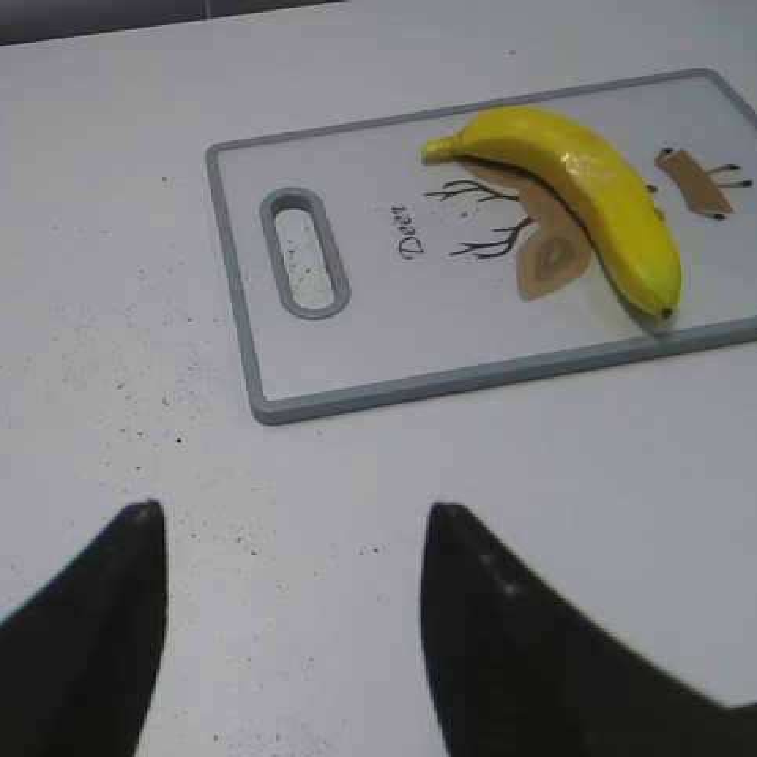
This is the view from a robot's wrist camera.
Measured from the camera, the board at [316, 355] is 41.9 cm away.
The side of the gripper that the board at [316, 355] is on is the right.
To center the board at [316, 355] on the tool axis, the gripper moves 1.5 cm to the right and 7.4 cm down.
